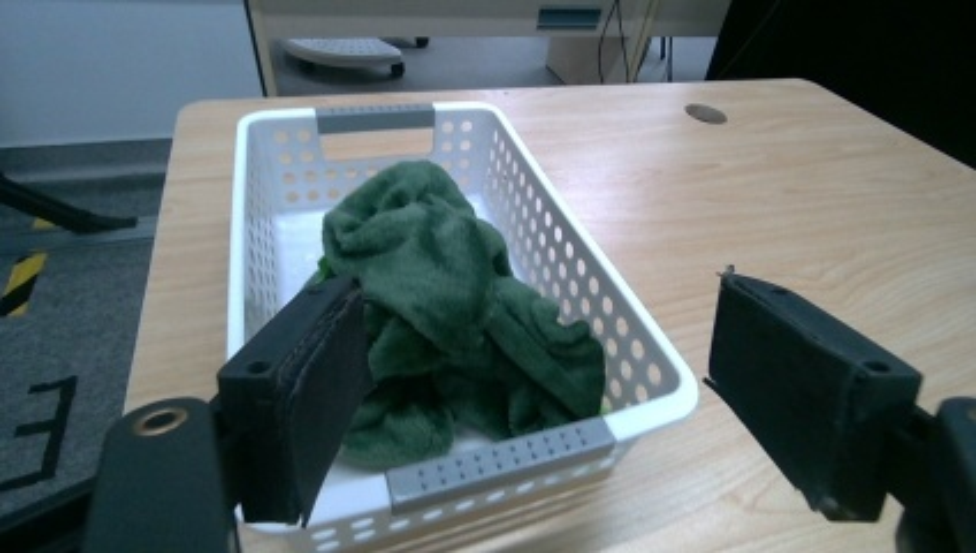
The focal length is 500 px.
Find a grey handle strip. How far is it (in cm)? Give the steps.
Location: (431, 482)
Edges: (390, 493), (613, 436)
Span in the image = √((613 − 390)² + (493 − 436)²) = 230 px
Actual span ≈ 7.9 cm
Depth = focal length × actual span ÷ span in the image = 500 × 7.9 ÷ 230 = 17.2 cm
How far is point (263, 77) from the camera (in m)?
1.322
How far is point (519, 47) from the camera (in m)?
2.191
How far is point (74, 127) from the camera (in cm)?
127.9
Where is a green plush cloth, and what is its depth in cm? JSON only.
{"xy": [479, 362], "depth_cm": 23.8}
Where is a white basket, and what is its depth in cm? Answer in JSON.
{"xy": [293, 180], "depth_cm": 34.4}
